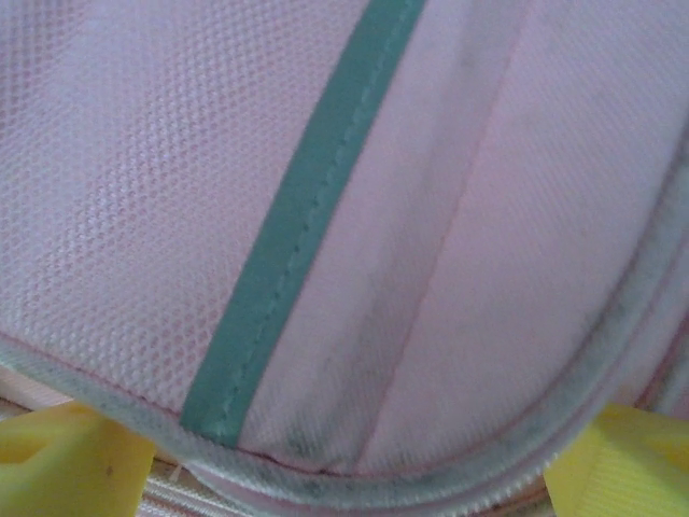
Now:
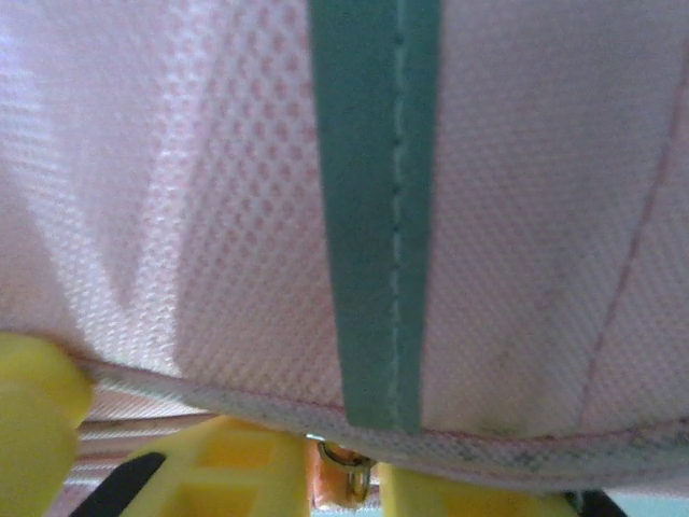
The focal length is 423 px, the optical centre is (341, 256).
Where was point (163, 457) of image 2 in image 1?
on the gripper
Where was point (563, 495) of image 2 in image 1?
on the gripper
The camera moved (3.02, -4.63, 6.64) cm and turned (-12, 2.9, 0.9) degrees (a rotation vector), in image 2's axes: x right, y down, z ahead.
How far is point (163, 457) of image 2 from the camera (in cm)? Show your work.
In image 1: it moves with the camera, so can't triangulate
Estimated depth ~ 6.3 cm
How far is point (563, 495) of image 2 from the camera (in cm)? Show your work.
In image 1: it moves with the camera, so can't triangulate
Estimated depth ~ 5.6 cm
